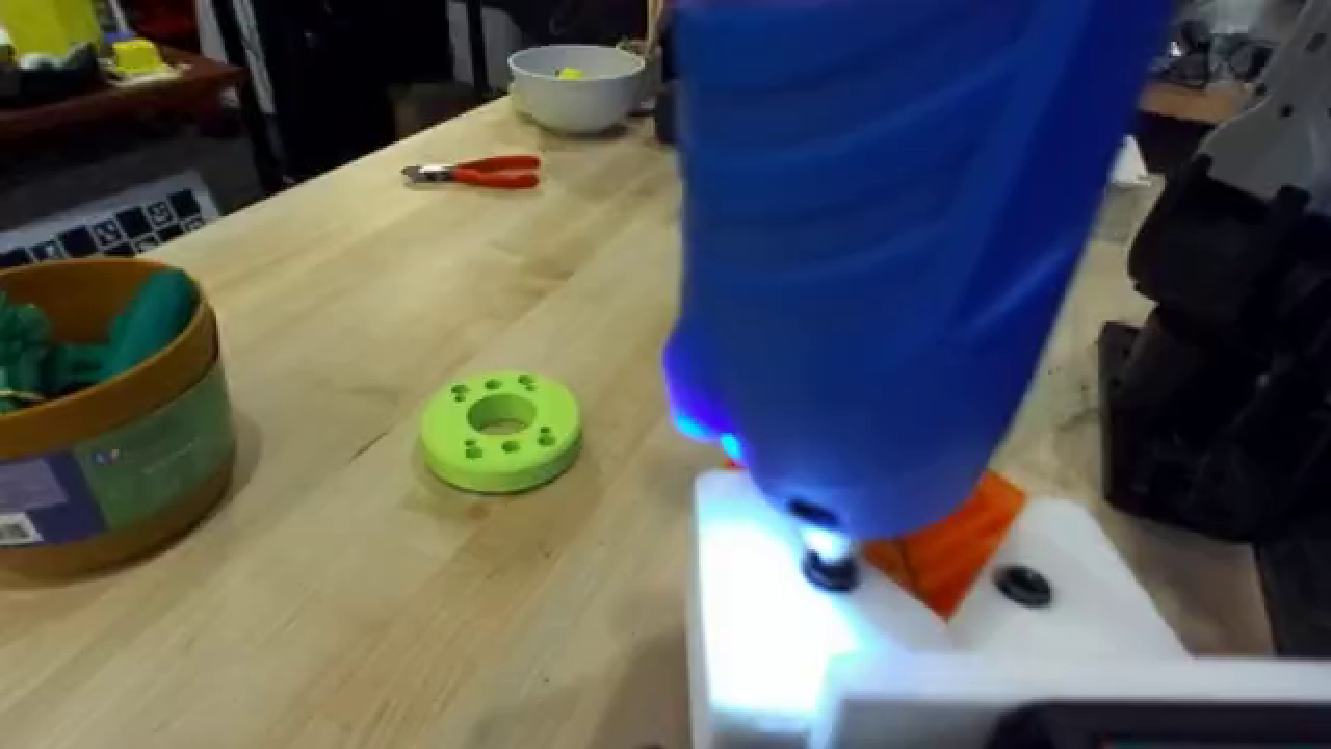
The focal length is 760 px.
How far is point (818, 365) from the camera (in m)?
0.082
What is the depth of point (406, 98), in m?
1.944
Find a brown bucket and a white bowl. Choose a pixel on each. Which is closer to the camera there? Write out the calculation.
Brown bucket: pixel (105, 450), depth ≈ 31.4 cm
White bowl: pixel (572, 84), depth ≈ 79.5 cm
Compare the depths: 31.4 < 79.5
Answer: brown bucket
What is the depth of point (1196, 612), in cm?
35.7
